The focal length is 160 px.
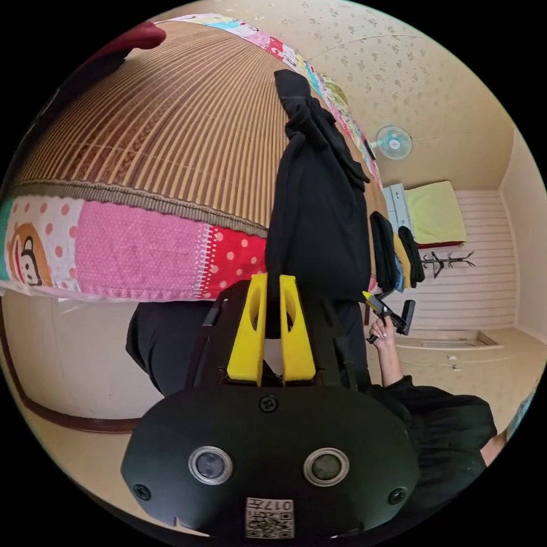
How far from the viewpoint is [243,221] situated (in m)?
0.17

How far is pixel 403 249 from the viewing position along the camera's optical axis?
0.79 meters

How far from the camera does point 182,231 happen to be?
132mm

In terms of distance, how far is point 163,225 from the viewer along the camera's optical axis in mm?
119

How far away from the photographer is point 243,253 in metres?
0.18

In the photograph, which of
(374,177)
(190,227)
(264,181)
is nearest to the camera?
(190,227)

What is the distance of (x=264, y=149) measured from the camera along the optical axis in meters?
0.20

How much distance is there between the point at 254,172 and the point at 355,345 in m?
0.60

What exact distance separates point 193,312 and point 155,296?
5.8 centimetres

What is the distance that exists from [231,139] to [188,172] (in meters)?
0.09

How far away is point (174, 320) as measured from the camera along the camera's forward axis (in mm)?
168

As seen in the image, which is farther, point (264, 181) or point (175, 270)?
point (264, 181)

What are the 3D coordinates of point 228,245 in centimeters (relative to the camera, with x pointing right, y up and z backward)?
(-5.0, 3.7, -16.5)

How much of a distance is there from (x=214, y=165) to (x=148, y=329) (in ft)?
0.69

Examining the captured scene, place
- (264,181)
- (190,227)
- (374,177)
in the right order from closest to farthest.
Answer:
(190,227) → (264,181) → (374,177)

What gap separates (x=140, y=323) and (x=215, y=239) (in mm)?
148

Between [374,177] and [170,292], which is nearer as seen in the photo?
[170,292]

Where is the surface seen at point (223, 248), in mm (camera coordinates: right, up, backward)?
(-54, 33, -162)

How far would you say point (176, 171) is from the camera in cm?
11.9

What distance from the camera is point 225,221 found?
6.18 inches

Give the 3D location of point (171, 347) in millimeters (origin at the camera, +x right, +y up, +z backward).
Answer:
(-123, -80, -159)

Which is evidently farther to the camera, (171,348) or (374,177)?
(374,177)

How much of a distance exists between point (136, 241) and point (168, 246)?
0.099 ft
